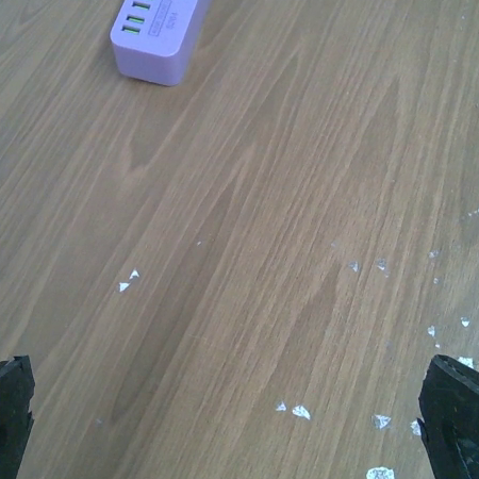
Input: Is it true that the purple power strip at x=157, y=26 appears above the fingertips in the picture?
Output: yes
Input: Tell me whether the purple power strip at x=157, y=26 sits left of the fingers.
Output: yes
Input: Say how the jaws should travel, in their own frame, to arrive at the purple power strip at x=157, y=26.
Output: left by 0.044 m, then up by 0.079 m, then forward by 0.244 m
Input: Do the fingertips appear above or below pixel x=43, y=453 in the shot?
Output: above
